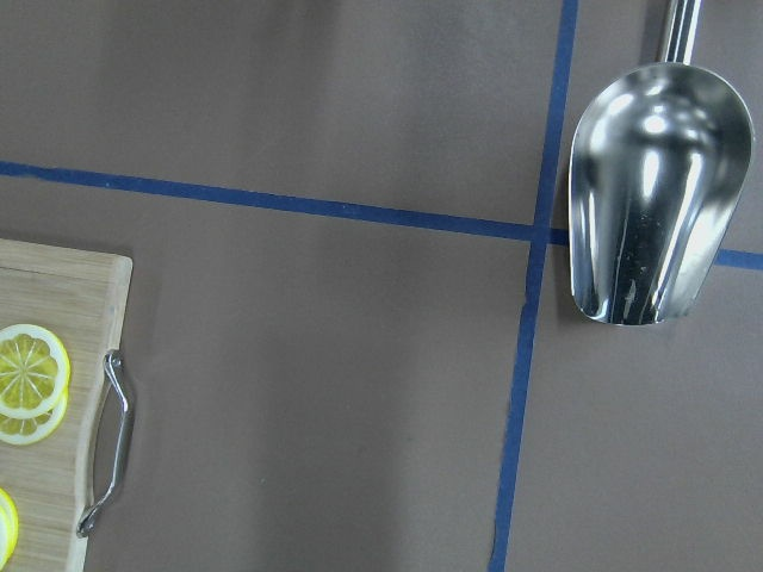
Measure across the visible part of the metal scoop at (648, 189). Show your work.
Actual span ≈ 14.8 cm
Endpoints: (606, 322), (689, 65)
Span in the image = sqrt((689 - 606)^2 + (322 - 65)^2) = 270 px
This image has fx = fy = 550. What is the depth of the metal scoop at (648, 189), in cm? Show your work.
Depth = focal length * actual span / span in the image = 550 * 14.8 / 270 = 30.1 cm
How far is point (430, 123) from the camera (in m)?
0.355
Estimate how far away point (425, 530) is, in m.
0.340
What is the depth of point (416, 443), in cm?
34.4
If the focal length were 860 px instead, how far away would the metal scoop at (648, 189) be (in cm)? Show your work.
Depth = focal length * actual span / span in the image = 860 * 14.8 / 270 = 47.1 cm
